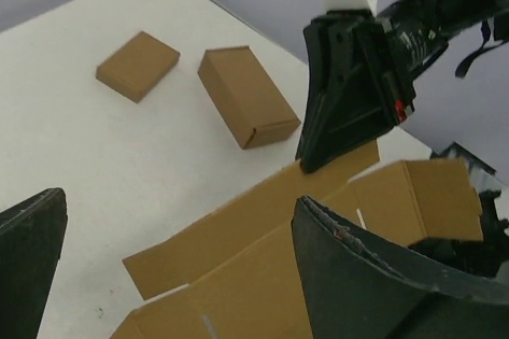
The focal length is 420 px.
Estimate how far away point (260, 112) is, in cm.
66.7
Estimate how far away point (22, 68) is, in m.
0.658
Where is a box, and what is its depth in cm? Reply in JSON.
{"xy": [252, 106], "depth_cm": 67.0}
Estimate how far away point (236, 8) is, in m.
0.955
